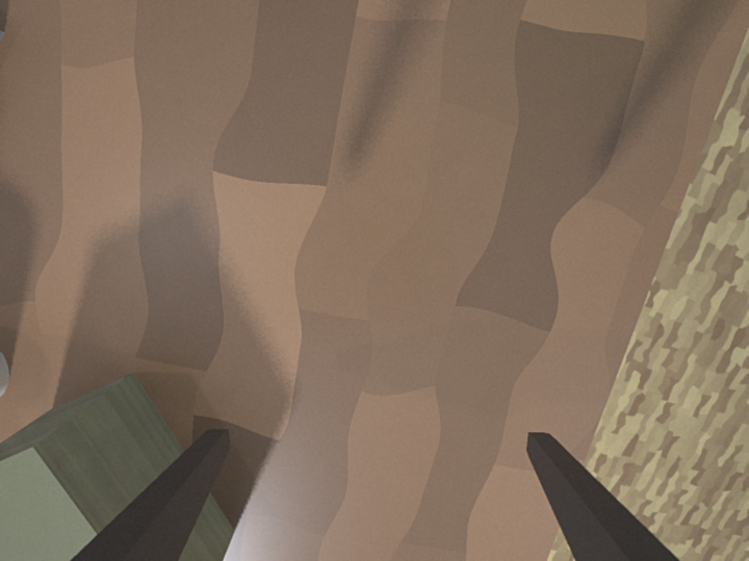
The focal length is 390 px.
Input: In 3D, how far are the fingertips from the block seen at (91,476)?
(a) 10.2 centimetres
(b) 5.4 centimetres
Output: (a) 10.2 centimetres
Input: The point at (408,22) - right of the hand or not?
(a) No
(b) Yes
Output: (b) Yes
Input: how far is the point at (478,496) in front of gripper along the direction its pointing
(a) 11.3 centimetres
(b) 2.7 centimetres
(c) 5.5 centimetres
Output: (c) 5.5 centimetres
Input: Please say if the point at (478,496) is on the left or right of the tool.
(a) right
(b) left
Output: (a) right
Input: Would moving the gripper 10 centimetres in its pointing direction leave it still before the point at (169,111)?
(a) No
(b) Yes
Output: (a) No
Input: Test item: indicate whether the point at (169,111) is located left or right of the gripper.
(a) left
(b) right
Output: (a) left
